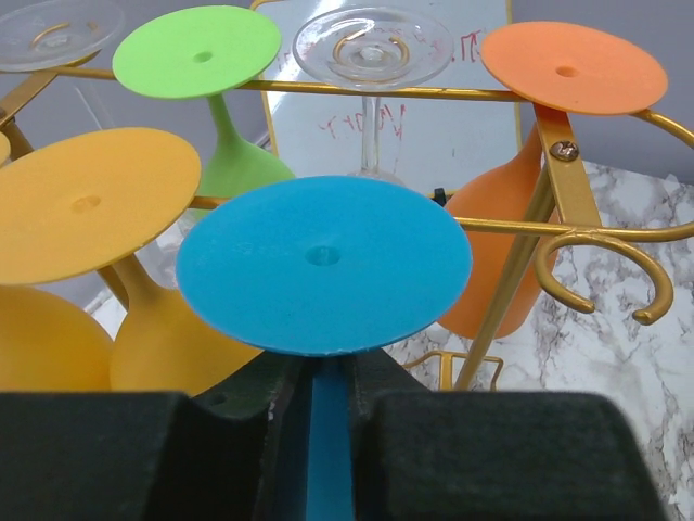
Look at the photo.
what's the side-to-side gap from the fingers to the stem at 372,102
Answer in centimeters.
Answer: 1.7cm to the right
What is the remaining forward travel for the fingers to reach the stem at 372,102, in centimeters?
Answer: Approximately 10.4cm
